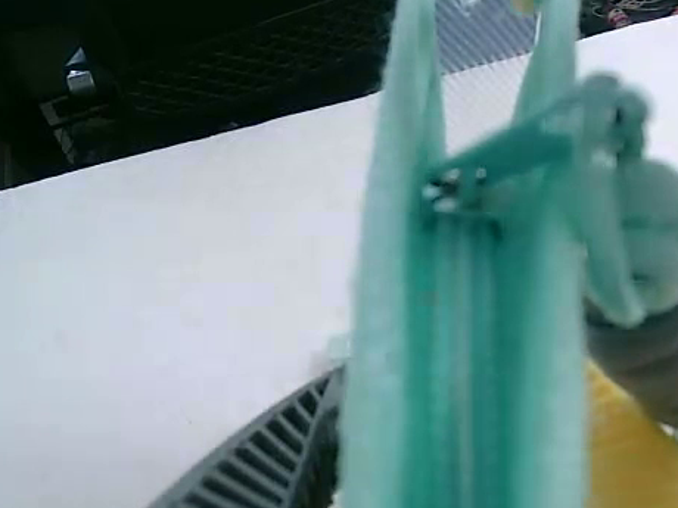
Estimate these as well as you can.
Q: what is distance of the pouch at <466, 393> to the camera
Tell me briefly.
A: The camera sees the pouch at <466, 393> at a depth of 8.0 cm.
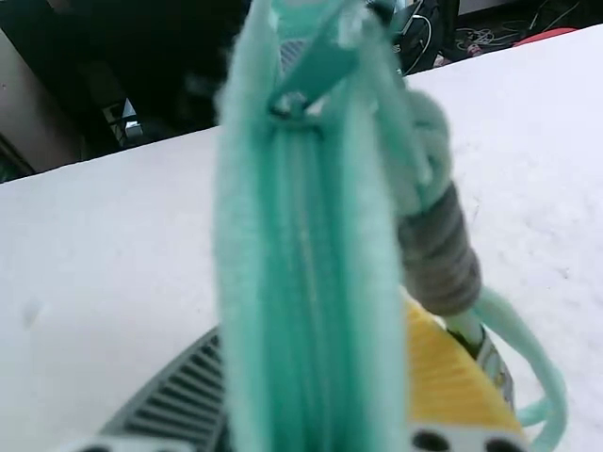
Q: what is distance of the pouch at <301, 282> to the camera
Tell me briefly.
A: The camera sees the pouch at <301, 282> at a depth of 7.5 cm.
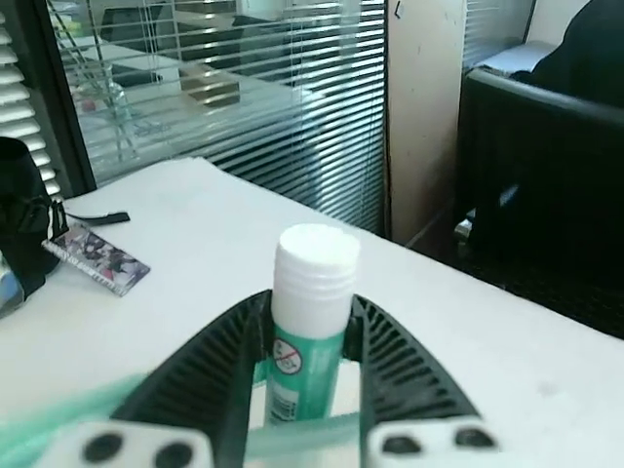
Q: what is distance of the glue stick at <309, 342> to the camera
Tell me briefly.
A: The camera sees the glue stick at <309, 342> at a depth of 12.5 cm.
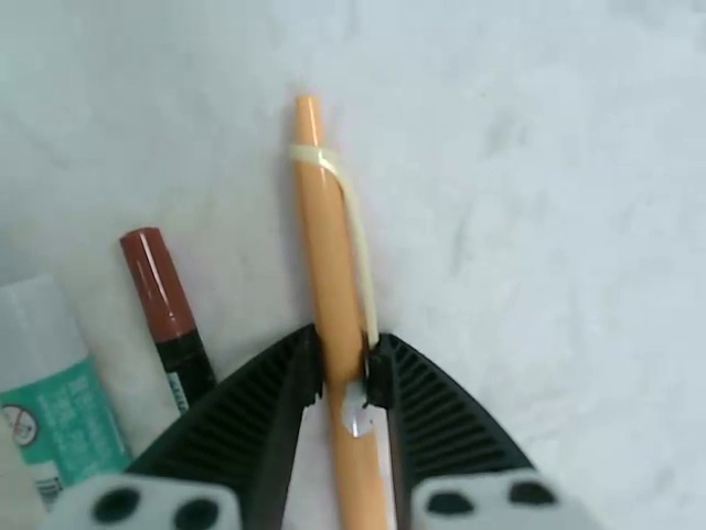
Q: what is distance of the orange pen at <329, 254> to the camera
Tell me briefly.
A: The camera sees the orange pen at <329, 254> at a depth of 11.9 cm.
